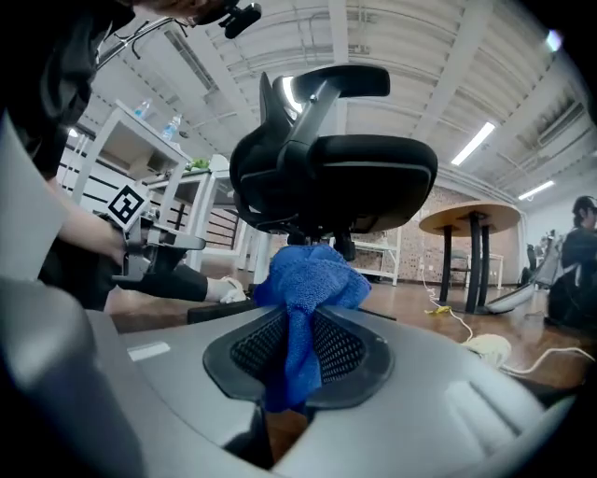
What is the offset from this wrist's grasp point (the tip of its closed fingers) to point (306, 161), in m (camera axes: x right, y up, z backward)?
(0.018, 0.183, -0.121)

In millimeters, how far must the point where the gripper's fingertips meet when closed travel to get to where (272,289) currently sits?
18

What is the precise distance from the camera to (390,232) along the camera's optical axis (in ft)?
8.51

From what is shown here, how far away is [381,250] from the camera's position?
254.8 centimetres

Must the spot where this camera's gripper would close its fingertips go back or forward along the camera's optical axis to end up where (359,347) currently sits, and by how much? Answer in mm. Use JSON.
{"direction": "back", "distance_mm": 49}

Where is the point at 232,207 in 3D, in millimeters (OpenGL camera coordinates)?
(-881, 365, -1720)

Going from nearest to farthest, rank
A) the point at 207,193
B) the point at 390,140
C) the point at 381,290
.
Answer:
1. the point at 390,140
2. the point at 207,193
3. the point at 381,290

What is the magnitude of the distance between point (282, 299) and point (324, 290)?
0.03m

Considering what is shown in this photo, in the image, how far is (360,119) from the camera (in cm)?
220.1

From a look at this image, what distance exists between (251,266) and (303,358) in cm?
153.3

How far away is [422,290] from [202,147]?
19.444 ft

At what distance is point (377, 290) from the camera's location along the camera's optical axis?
1435mm

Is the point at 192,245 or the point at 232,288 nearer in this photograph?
the point at 192,245

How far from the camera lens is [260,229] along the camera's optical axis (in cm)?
49.0

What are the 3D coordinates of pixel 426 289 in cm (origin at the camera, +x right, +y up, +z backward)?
(196.5, -84.3, -166.0)

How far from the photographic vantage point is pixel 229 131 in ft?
9.61

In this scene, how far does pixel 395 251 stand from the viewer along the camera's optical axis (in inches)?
82.34

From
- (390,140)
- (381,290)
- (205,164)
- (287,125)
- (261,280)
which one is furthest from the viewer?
(381,290)

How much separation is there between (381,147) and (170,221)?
2.49 meters

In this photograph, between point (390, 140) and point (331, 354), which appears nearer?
point (331, 354)

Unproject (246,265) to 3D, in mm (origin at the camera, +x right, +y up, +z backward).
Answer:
(-603, -340, -1513)

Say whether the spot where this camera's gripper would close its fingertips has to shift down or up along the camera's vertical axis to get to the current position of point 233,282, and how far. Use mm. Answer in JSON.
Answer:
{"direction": "down", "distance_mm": 133}

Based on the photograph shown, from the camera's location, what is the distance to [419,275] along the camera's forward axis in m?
2.35

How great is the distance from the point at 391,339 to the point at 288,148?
0.868 ft

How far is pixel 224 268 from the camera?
1.34 meters

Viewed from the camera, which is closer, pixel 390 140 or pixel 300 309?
pixel 300 309

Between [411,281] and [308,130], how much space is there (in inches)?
131.21
